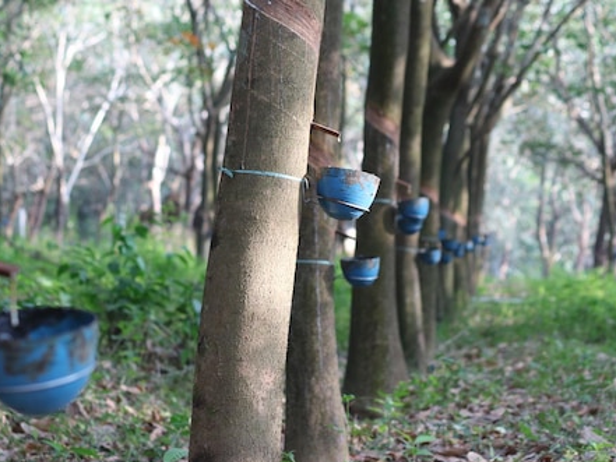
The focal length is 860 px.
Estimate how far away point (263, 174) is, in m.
3.15
